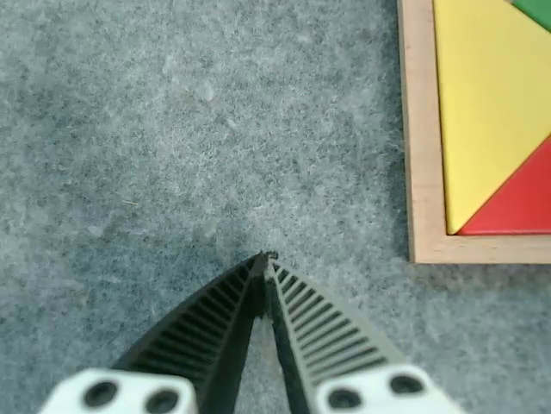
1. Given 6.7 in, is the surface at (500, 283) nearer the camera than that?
yes
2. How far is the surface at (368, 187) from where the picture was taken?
5.4 in
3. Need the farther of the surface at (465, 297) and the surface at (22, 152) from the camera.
the surface at (22, 152)
